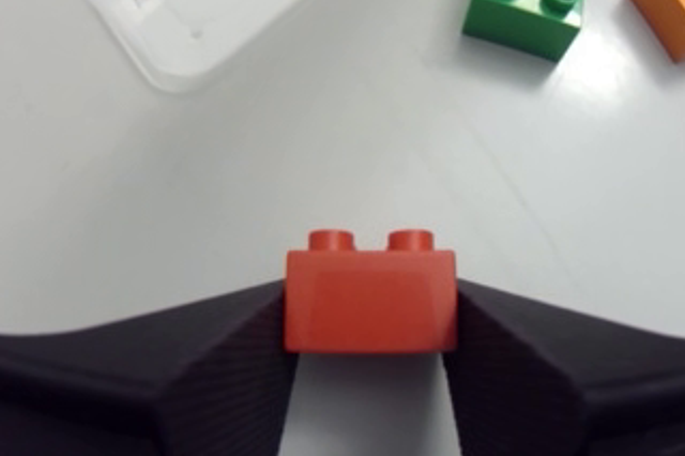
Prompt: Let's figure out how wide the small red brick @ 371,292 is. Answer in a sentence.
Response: A gripper closing on the small red brick @ 371,292 needs an opening of about 19 mm.

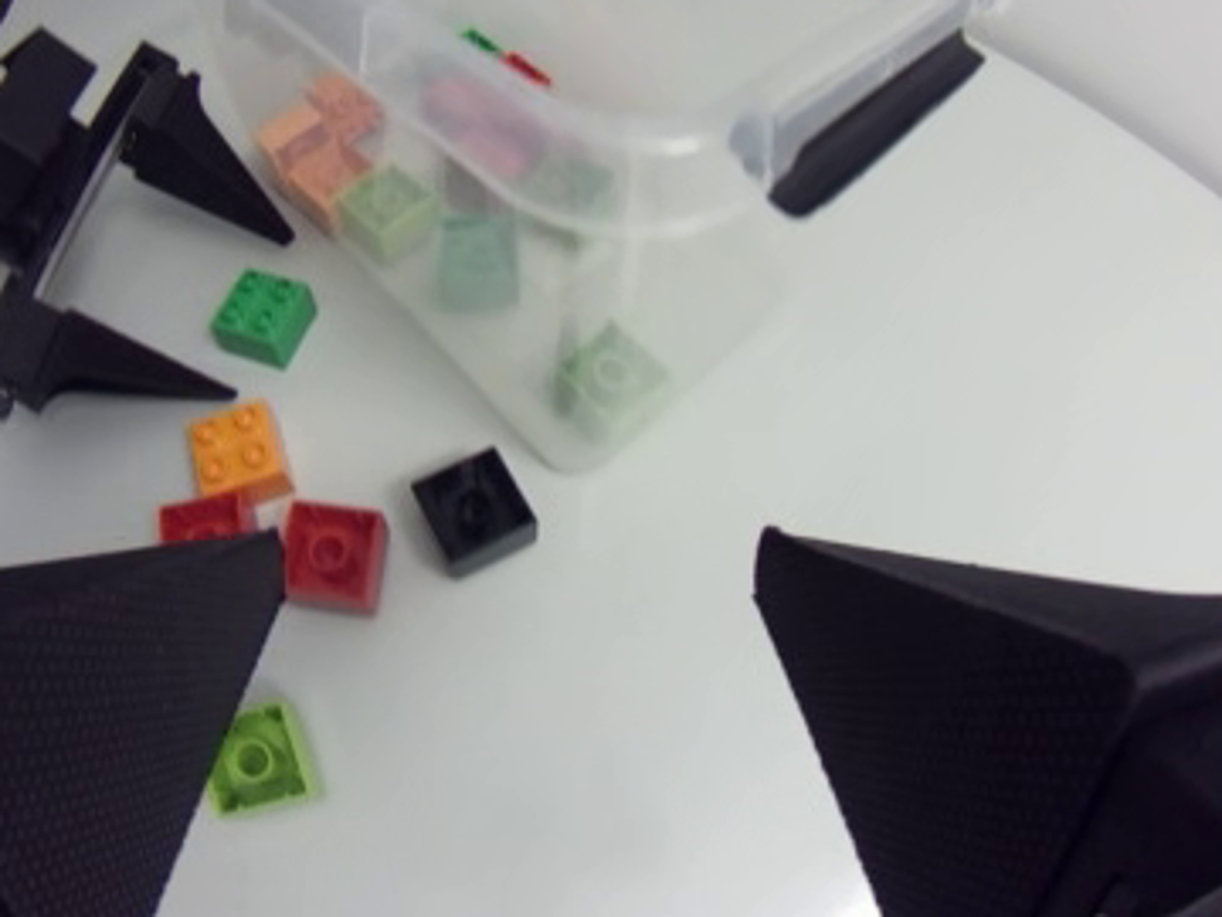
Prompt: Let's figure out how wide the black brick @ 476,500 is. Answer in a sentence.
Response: A gripper closing on the black brick @ 476,500 needs an opening of about 33 mm.

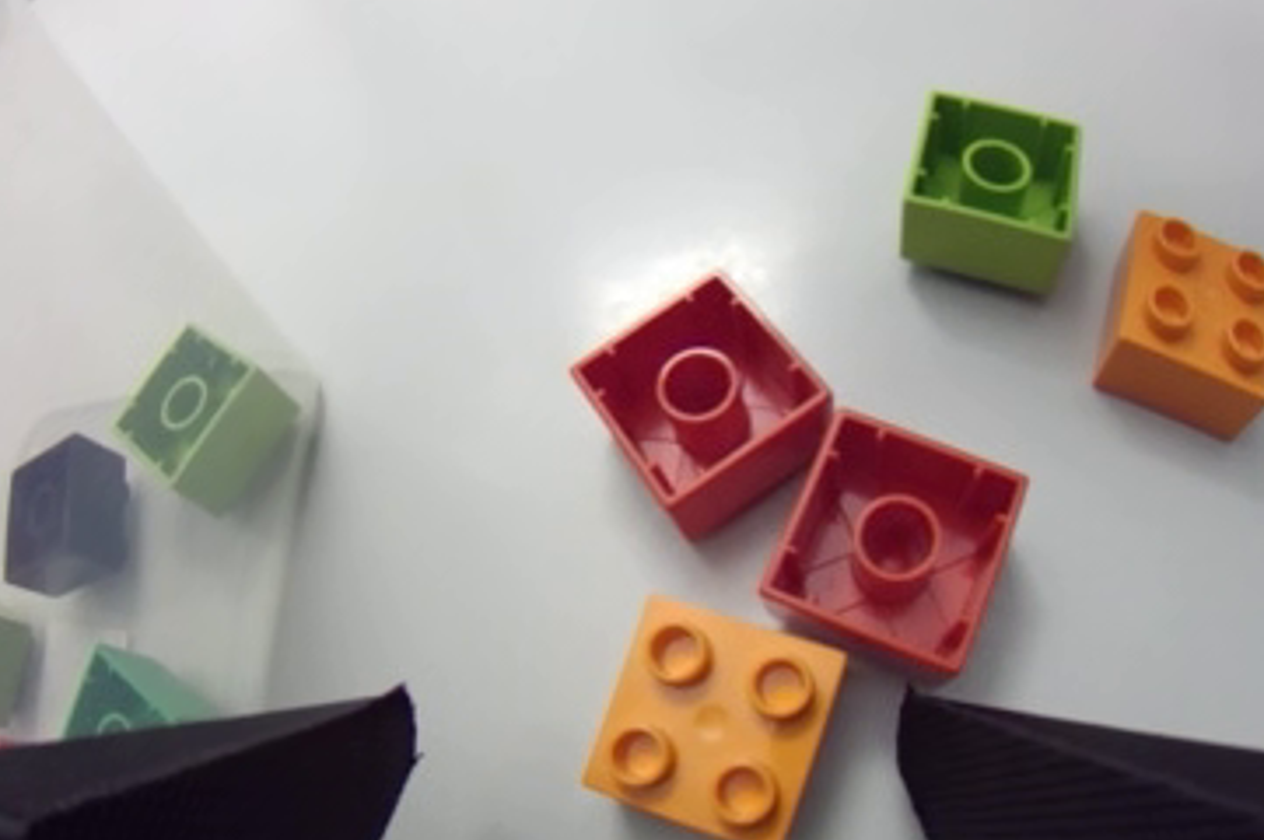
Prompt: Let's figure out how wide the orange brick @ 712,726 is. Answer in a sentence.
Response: A gripper closing on the orange brick @ 712,726 needs an opening of about 31 mm.

